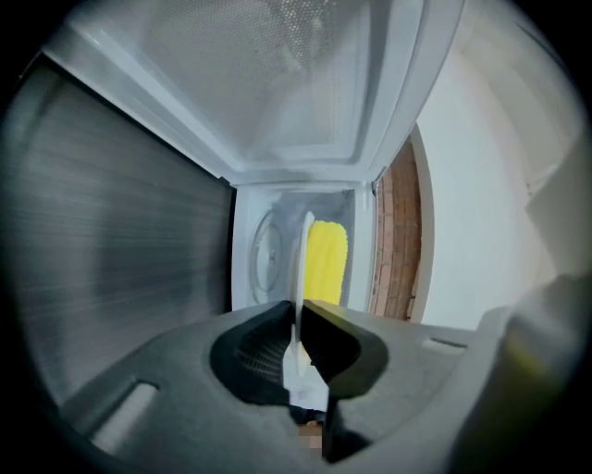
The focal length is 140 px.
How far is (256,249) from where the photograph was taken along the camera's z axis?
0.270 metres

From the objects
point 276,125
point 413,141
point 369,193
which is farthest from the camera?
point 413,141

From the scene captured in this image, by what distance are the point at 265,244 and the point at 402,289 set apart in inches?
28.85

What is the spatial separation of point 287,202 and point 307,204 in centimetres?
7.5

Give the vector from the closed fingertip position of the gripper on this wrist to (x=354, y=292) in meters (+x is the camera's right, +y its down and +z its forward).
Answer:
(0.082, 0.033, 0.087)

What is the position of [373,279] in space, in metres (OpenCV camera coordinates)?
(0.118, 0.067, 0.193)

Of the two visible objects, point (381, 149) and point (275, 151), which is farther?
point (275, 151)

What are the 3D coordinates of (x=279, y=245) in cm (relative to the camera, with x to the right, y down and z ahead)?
(-4.7, 2.9, 40.2)

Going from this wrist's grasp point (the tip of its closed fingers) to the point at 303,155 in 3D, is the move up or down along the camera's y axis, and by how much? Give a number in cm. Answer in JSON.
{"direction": "up", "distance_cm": 15.1}

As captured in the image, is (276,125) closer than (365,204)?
Yes

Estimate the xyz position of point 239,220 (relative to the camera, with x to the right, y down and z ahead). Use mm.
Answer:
(-102, -27, 239)

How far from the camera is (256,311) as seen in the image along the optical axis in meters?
0.086

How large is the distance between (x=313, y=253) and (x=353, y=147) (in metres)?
0.119

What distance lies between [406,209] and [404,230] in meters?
0.108

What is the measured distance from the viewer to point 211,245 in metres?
0.215

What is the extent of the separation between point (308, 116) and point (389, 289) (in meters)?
0.794

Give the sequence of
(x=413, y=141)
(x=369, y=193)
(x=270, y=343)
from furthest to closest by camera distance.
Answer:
(x=413, y=141), (x=369, y=193), (x=270, y=343)

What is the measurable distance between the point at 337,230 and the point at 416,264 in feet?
2.450

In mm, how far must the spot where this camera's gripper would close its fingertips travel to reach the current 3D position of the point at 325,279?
32

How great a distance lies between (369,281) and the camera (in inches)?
7.57

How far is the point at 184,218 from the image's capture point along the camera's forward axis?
0.160 m

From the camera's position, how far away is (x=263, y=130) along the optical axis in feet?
0.384

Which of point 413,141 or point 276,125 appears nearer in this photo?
point 276,125

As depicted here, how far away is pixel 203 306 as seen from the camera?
0.184 meters

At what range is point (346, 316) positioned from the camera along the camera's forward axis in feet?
0.254

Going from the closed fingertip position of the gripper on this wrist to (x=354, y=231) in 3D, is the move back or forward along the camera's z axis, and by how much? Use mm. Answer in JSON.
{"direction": "forward", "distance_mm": 92}

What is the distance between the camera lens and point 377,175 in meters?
0.163
